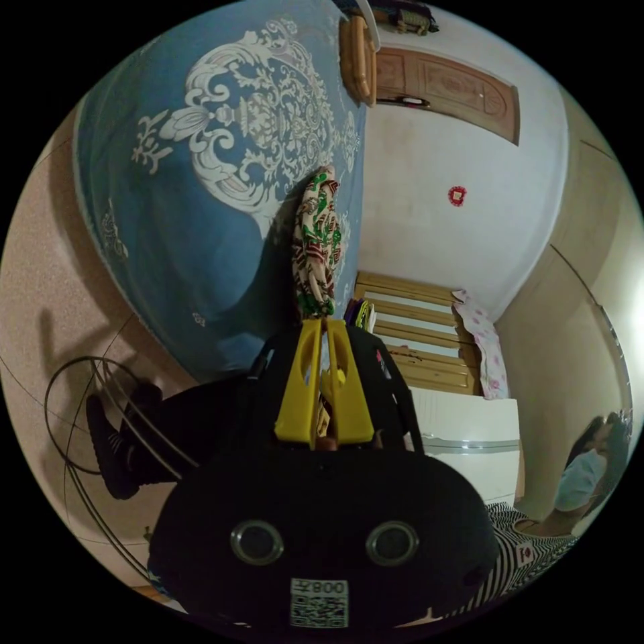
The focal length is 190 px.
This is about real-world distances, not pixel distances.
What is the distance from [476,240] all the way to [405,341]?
254.9 centimetres

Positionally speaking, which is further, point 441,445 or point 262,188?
point 441,445

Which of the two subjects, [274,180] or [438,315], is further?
[438,315]

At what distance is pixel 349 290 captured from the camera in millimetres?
1654

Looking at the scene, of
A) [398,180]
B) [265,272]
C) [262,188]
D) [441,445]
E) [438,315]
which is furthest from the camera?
[438,315]

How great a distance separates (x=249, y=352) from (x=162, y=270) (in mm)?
264

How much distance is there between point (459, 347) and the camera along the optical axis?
294.4cm

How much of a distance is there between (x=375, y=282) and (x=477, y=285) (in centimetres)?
249.1

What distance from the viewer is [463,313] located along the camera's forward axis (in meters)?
3.286

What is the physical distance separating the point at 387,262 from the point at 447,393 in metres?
2.945

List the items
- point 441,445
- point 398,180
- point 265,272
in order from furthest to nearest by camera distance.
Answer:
1. point 398,180
2. point 441,445
3. point 265,272

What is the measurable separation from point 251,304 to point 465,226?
4.123 metres

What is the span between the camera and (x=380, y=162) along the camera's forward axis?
2.427 meters

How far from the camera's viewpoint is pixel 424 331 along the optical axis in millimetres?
3267

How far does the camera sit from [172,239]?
0.194 meters

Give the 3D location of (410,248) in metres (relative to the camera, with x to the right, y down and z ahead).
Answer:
(1.824, -1.631, 3.483)

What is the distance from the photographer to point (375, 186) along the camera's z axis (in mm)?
2820

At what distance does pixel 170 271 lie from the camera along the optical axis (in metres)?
0.232

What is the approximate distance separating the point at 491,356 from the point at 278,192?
12.259ft

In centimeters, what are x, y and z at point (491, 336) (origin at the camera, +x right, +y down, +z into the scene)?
(330.5, 18.8, 281.3)

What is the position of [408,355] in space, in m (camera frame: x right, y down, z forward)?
(1.429, 0.488, 2.963)

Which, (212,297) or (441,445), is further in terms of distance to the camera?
(441,445)

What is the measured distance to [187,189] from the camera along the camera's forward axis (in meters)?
0.151
